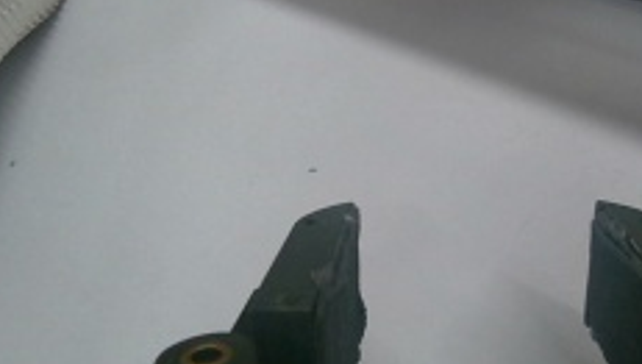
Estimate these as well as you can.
the point at (493, 56) camera distance (millimeters): 166
lens-to-point at (404, 137) distance (millimeters): 159
farther item, the point at (193, 312) vs the point at (154, 207): point at (154, 207)
distance camera to the point at (543, 257) (millimeters): 126
